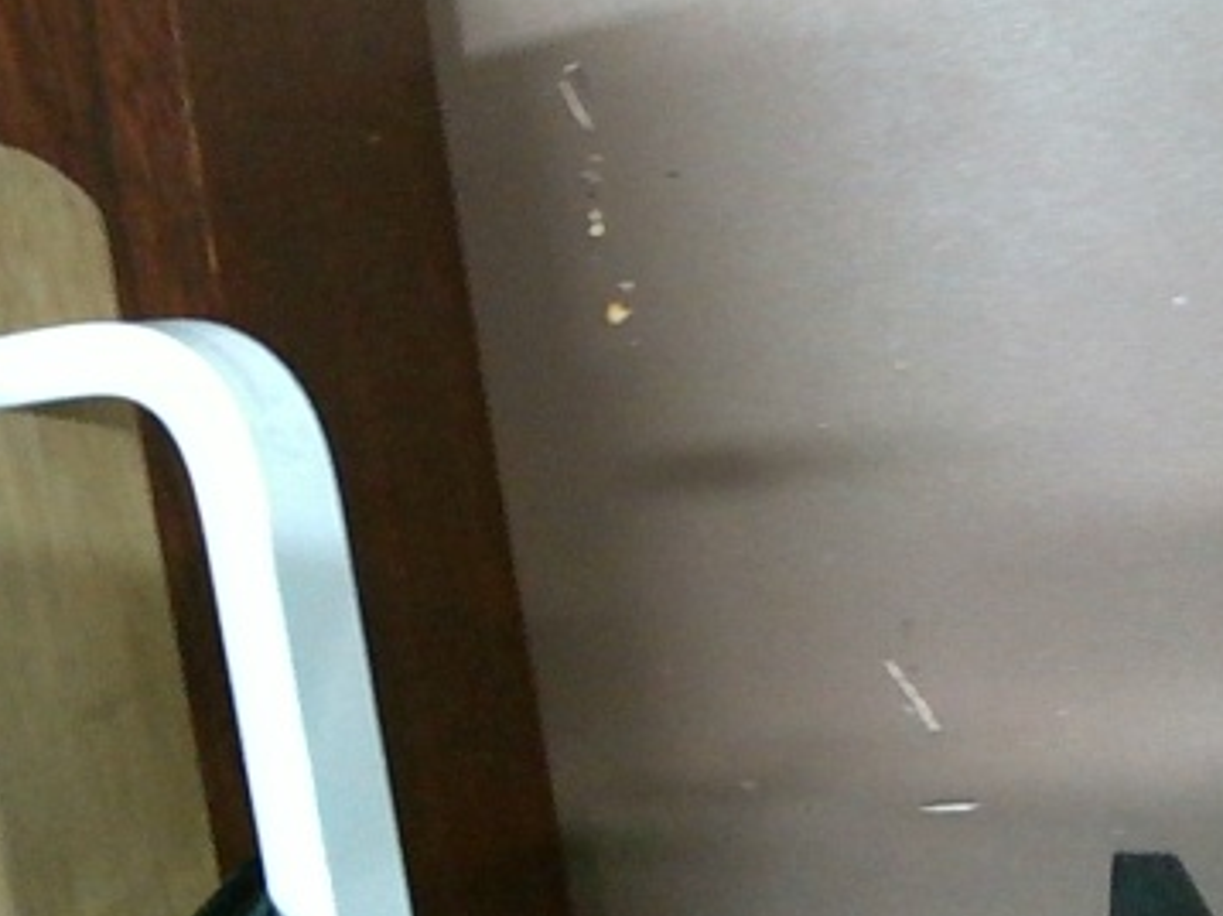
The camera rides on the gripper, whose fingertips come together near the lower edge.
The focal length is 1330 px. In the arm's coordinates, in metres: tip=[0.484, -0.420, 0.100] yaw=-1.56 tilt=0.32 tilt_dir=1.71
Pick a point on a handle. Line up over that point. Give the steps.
Handle: pixel (309, 712)
Spot straight below the gripper: (923, 624)
Gap right in the picture ≈ -0.027 m
Gap up in the picture ≈ 0.034 m, ignoring height (the point only appears below the landing spot because of the viewpoint)
Picture right, in the arm's axes = (cos(yaw), sin(yaw)) = (cos(-1.56), sin(-1.56)) = (0.011, -1.000)
Picture up, in the arm's axes = (-sin(yaw), cos(yaw)) = (1.000, 0.011)
Move = gap right * picture right + gap up * picture up = -0.027 * (0.011, -1.000) + 0.034 * (1.000, 0.011) = (0.034, 0.027) m
Goal = tip + move = (0.484, -0.420) + (0.034, 0.027) = (0.518, -0.393) m
Distance to move = sqrt(0.034^2 + 0.027^2) = 0.043 m
Already lined up (within 0.02 m)? 0.043 >= 0.02, so no
